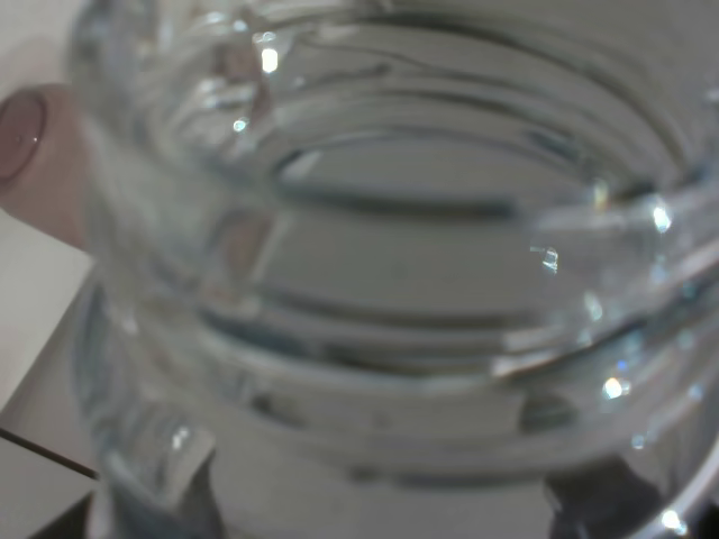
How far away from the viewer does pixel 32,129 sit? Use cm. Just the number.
26.1

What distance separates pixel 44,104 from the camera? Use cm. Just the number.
26.2

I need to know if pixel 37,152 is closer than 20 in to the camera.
yes

